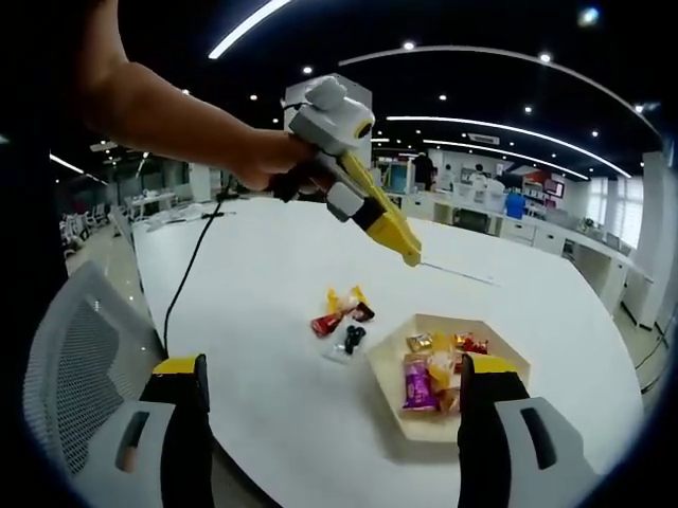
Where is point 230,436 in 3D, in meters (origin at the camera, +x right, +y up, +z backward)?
(-0.101, -0.172, -0.147)

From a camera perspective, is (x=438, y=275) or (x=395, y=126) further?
(x=395, y=126)

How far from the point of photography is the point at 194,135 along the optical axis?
0.555ft

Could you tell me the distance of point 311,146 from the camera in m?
0.205

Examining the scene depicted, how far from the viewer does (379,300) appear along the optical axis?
40.2 cm

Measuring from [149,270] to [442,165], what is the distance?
6413 mm

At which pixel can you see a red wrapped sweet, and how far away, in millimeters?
(337,314), 335 millimeters

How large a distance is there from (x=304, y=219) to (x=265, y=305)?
0.718 m

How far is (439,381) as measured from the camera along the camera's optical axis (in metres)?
0.194

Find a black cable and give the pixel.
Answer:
[192, 260]

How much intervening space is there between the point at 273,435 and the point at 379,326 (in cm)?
22.4

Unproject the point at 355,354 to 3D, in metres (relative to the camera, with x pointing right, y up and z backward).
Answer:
(0.027, -0.125, -0.274)

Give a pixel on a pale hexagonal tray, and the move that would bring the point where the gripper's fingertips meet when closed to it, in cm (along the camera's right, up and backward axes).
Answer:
(426, 429), offset (7.8, -11.0, -2.9)

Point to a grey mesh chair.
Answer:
[74, 370]

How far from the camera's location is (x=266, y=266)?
528 millimetres

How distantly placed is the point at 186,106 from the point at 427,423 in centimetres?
40.3

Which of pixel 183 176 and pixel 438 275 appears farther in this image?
pixel 183 176

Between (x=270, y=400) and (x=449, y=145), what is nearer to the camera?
(x=270, y=400)

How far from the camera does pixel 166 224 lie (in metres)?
1.011

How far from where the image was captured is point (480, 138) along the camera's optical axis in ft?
14.434

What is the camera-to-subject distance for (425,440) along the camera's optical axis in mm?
137
